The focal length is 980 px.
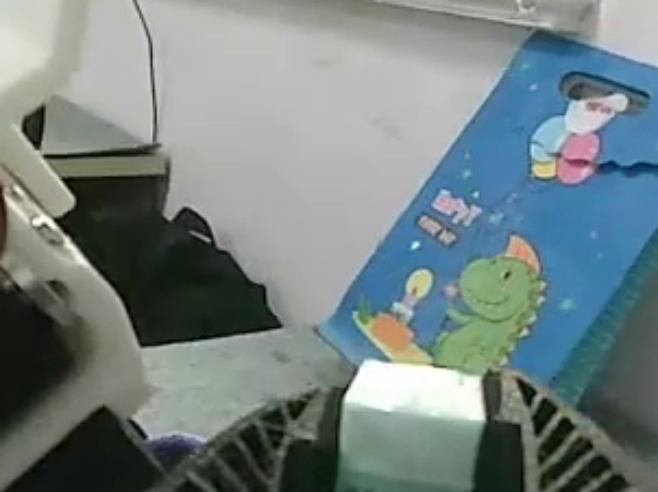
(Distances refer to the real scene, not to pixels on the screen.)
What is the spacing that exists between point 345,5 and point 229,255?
12.22 inches

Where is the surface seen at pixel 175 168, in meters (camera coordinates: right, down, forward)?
(-0.187, -0.096, 1.254)

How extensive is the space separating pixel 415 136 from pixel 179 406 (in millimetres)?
324

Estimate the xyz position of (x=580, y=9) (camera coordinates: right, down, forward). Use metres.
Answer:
(0.168, -0.159, 0.639)

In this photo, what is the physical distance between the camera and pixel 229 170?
3.694 feet

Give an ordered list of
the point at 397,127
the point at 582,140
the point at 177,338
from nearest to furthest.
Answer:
the point at 582,140
the point at 397,127
the point at 177,338

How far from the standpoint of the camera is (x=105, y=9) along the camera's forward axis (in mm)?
1444

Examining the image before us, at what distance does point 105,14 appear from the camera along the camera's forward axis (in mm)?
1444

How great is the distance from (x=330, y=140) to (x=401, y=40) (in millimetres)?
145

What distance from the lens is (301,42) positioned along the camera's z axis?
97.5 centimetres

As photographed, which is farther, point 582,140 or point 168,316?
point 168,316

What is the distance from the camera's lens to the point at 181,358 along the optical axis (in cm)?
68.3

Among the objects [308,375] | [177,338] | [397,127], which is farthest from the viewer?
[177,338]

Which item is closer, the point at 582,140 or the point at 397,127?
the point at 582,140

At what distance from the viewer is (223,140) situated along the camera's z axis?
113.8 cm

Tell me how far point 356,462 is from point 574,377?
0.446 metres

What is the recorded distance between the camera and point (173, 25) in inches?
48.66

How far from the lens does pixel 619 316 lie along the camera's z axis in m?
0.541

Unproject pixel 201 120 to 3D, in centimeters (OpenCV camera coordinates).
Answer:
(-14.8, -14.7, 118.2)

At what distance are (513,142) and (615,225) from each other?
4.73 inches

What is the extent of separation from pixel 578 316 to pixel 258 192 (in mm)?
580

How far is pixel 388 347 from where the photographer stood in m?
0.636
